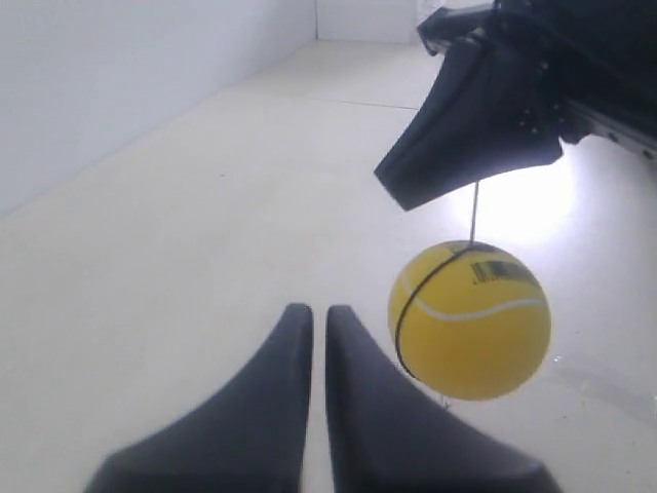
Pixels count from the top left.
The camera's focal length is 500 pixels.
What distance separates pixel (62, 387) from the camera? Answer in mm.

350

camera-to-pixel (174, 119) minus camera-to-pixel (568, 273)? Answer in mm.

350

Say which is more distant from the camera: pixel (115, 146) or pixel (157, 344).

pixel (115, 146)

